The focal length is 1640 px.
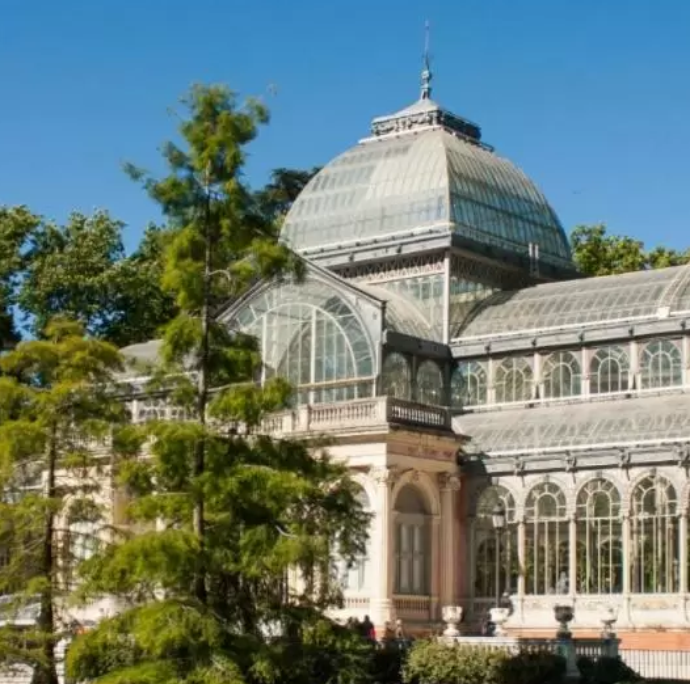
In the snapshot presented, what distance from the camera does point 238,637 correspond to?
29.8 metres

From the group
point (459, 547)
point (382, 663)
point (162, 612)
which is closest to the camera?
point (162, 612)

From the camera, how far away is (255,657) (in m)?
29.3

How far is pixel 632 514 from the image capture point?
4083 centimetres

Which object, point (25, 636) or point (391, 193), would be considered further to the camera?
point (391, 193)

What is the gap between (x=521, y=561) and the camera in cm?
4304

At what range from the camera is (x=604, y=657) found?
34.2 meters

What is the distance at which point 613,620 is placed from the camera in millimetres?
39836

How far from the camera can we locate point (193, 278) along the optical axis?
104 ft

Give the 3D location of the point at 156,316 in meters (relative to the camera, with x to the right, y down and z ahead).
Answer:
(-7.25, -0.96, 64.28)

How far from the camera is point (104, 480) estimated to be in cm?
3935

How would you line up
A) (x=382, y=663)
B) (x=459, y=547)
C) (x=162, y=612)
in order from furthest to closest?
(x=459, y=547)
(x=382, y=663)
(x=162, y=612)

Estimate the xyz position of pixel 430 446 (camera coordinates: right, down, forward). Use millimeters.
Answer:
(2286, 2773, 43673)

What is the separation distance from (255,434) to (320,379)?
14.6 m

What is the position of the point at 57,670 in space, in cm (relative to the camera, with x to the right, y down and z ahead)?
(-637, 726, 3627)

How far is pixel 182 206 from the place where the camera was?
105 feet

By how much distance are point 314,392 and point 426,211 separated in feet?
24.4

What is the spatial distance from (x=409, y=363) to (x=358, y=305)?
2.30 metres

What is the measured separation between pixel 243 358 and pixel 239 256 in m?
2.03

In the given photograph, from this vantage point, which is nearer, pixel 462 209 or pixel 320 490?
pixel 320 490

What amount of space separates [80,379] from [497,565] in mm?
13793

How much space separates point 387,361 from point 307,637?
15646mm

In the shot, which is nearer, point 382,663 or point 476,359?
point 382,663
